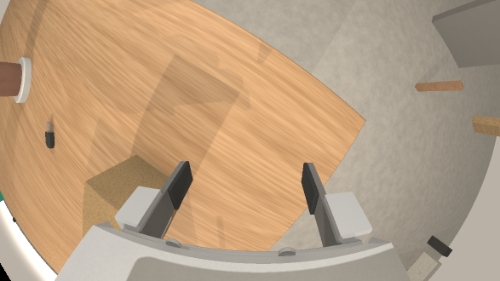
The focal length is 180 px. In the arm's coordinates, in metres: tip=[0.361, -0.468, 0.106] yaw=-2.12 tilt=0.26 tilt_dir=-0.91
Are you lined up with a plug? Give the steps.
Plug: pixel (52, 135)
Where the gripper would land: (245, 144)
Gap right in the image ≈ -0.303 m
Gap up in the image ≈ 0.007 m
Image right, in the arm's axes = (cos(yaw), sin(yaw)) = (cos(-2.12), sin(-2.12)) = (-0.522, -0.853)
Image up, in the arm's axes = (-sin(yaw), cos(yaw)) = (0.853, -0.522)
Move = gap right * image right + gap up * image up = -0.303 * (-0.522, -0.853) + 0.007 * (0.853, -0.522) = (0.164, 0.255) m
Goal = tip + move = (0.361, -0.468) + (0.164, 0.255) = (0.525, -0.213) m
Length of the move = sqrt(0.164^2 + 0.255^2) = 0.303 m
Lined up (within 0.02 m)? 0.303 >= 0.02, so no
